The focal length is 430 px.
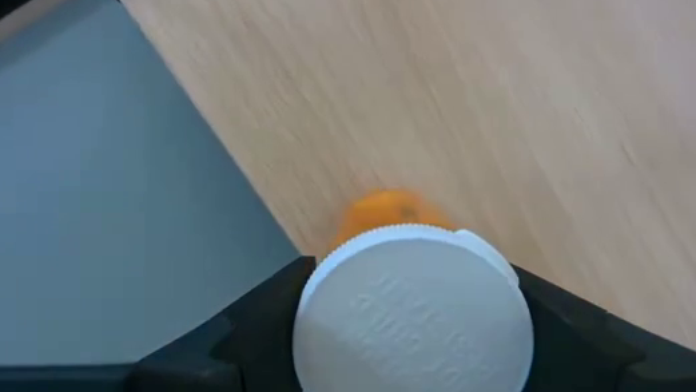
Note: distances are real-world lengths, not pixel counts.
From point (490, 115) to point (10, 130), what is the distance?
0.624 feet

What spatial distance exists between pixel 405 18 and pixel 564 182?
0.258 ft

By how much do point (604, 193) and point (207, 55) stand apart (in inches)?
5.63

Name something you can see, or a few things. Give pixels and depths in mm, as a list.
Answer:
- white cap (413, 331): 74 mm
- shelf board (533, 90): 147 mm

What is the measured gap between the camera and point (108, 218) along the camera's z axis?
0.18 m

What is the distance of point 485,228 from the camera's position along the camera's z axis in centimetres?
14.6

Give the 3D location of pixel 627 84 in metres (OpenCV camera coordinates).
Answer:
(0.099, -0.039, 0.149)

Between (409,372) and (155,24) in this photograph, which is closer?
(409,372)

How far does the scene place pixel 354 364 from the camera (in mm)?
75

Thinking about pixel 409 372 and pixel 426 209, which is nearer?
pixel 409 372

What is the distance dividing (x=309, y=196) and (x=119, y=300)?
10.2 cm

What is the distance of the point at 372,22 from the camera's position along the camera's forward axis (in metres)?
0.14

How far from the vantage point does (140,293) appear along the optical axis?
18.3 cm

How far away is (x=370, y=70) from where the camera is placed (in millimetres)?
143

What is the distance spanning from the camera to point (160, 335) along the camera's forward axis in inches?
7.23

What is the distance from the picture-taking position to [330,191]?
14.3cm

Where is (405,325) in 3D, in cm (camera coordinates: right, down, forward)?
(1.0, 2.2, 7.4)

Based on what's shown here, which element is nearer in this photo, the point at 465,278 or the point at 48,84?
the point at 465,278
